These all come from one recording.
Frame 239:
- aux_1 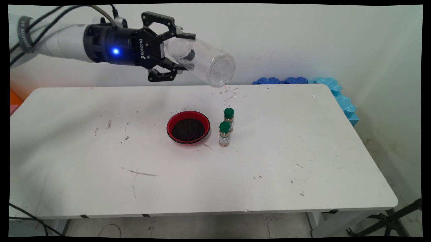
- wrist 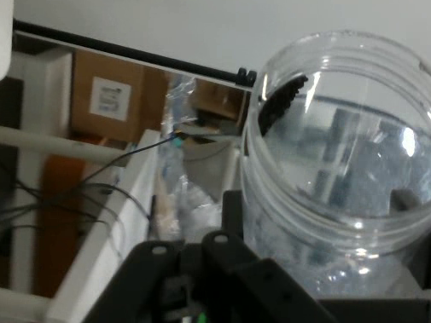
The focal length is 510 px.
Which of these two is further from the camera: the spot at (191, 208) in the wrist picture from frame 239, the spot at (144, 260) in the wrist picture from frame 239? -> The spot at (191, 208) in the wrist picture from frame 239
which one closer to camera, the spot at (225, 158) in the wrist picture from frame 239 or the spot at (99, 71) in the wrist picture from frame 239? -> The spot at (99, 71) in the wrist picture from frame 239
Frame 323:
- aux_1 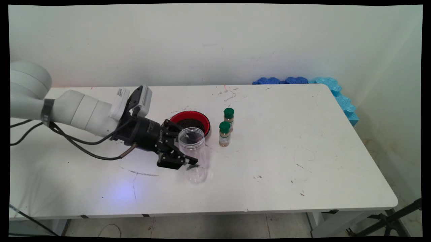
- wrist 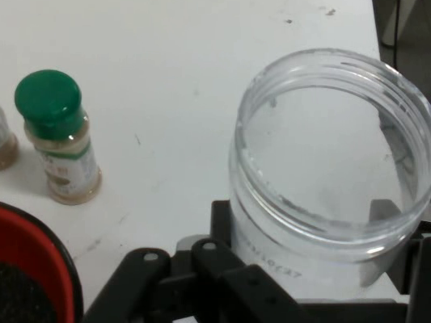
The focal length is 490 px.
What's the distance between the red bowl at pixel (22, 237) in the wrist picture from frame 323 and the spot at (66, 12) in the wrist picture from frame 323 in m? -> 0.3 meters
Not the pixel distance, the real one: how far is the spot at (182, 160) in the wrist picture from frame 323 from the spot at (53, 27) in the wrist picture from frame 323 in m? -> 0.2 meters
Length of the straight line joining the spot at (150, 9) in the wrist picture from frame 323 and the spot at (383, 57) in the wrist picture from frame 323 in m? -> 0.9 meters
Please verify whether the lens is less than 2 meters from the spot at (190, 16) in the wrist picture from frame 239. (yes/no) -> Yes
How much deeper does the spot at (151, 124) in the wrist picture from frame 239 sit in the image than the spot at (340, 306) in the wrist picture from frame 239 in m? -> 1.3 meters
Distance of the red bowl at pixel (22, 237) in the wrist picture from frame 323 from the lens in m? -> 0.3 meters
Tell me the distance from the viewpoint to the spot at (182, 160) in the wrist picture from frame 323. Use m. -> 0.4 meters
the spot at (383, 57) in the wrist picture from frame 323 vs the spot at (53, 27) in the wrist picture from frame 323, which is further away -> The spot at (383, 57) in the wrist picture from frame 323
